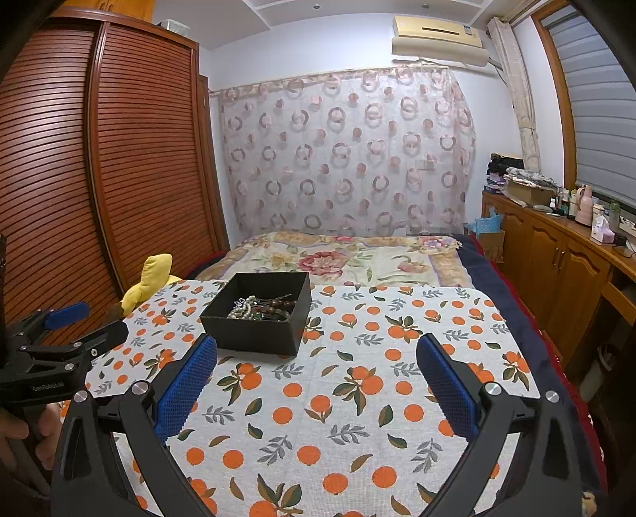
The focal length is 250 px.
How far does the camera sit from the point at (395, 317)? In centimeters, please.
35.2 cm
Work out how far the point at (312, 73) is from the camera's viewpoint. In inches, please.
65.4 in
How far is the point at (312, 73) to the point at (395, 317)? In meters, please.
2.233 m
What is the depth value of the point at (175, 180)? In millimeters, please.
1036 mm
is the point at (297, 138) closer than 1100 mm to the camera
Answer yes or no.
No
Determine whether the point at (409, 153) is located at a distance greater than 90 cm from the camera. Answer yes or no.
Yes
